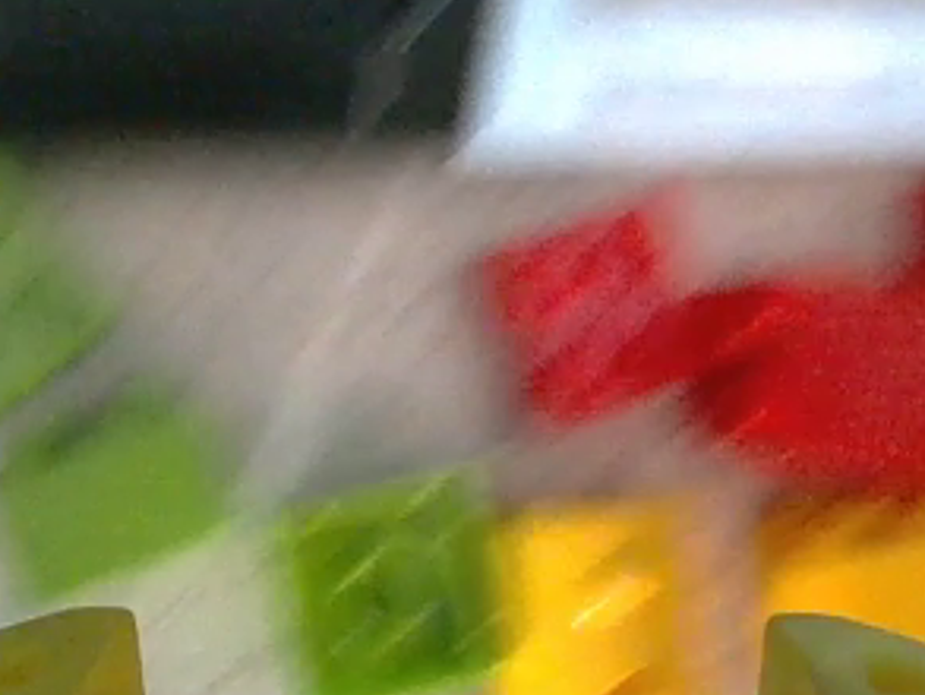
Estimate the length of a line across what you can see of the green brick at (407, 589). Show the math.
Real size ≈ 3.0 cm
Edge pixels: (294, 608), (491, 576)
Size in the image = √((491 − 294)² + (608 − 576)²) = 200 px
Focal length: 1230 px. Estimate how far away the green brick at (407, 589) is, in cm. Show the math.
Distance = focal length × real size / size in the image = 1230 × 3.0 / 200 = 18.4 cm
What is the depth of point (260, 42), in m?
0.17
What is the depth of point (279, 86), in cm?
17.4
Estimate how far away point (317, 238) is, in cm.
21.1
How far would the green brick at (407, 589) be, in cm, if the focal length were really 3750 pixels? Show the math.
Distance = focal length × real size / size in the image = 3750 × 3.0 / 200 = 56.2 cm
